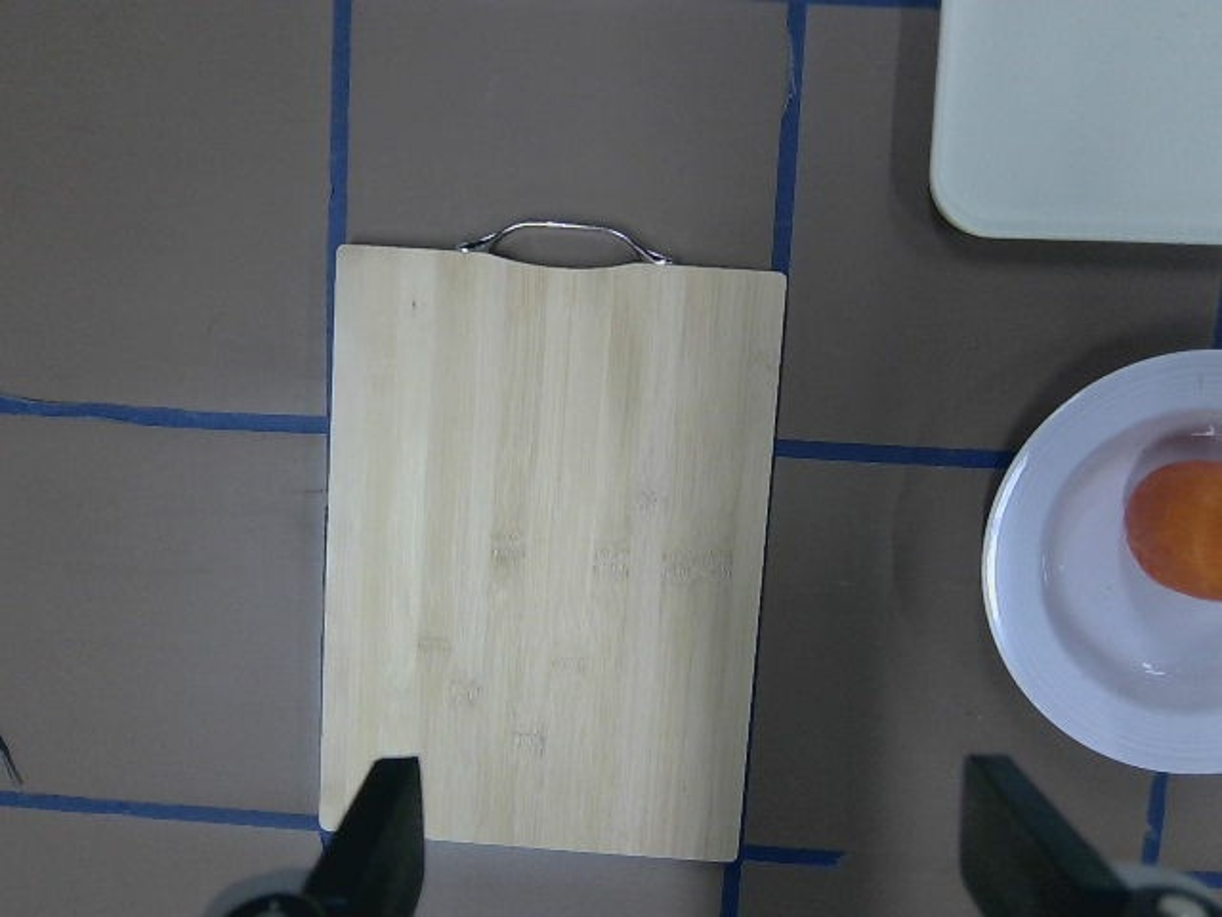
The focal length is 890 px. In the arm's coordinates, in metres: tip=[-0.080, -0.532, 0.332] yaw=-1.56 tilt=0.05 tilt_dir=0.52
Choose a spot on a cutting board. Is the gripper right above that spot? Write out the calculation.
Cutting board: at (554, 430)
Spot straight below the gripper: (657, 522)
Error right in the image ≈ -0.055 m
Error up in the image ≈ 0.053 m
Image right, in the arm's axes = (cos(yaw), sin(yaw)) = (cos(-1.56), sin(-1.56)) = (0.011, -1.000)
Image up, in the arm's axes = (-sin(yaw), cos(yaw)) = (1.000, 0.011)
Move = error right * image right + error up * image up = -0.055 * (0.011, -1.000) + 0.053 * (1.000, 0.011) = (0.052, 0.056) m
New position = tip + move = (-0.080, -0.532) + (0.052, 0.056) = (-0.028, -0.476) m
Distance to move = sqrt(0.052^2 + 0.056^2) = 0.076 m
Lined up (within 0.02 m)? 0.076 >= 0.02, so no
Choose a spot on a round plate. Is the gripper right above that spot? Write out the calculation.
Round plate: at (1110, 650)
Spot straight below the gripper: (657, 522)
Error right in the image ≈ 0.247 m
Error up in the image ≈ -0.075 m
Image right, in the arm's axes = (cos(yaw), sin(yaw)) = (cos(-1.56), sin(-1.56)) = (0.011, -1.000)
Image up, in the arm's axes = (-sin(yaw), cos(yaw)) = (1.000, 0.011)
Move = error right * image right + error up * image up = 0.247 * (0.011, -1.000) + (-0.075) * (1.000, 0.011) = (-0.072, -0.248) m
New position = tip + move = (-0.080, -0.532) + (-0.072, -0.248) = (-0.152, -0.780) m
Distance to move = sqrt((-0.072)^2 + (-0.248)^2) = 0.258 m
Lined up (within 0.02 m)? 0.258 >= 0.02, so no
